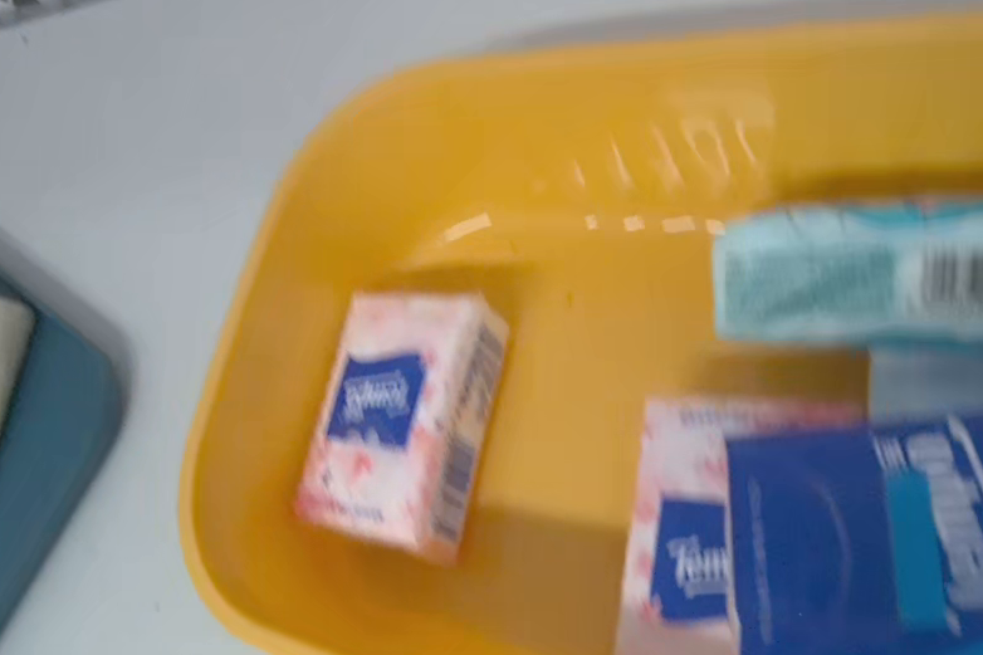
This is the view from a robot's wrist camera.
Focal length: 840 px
Operator: Exceeds 0.09 m in width: the pink-white plastic-wrapped tissue pack at [392, 463]?
Robot: no
Operator: How long would the pink-white plastic-wrapped tissue pack at [392, 463] be if I held it up to a ruler (m)? Roughly is fine. Number only.
Robot: 0.07
Operator: Tell me how far into the scene the pale blue pack at [945, 269] sits, measured from the camera. Use m. Roughly is fine. Number only.
Robot: 0.18
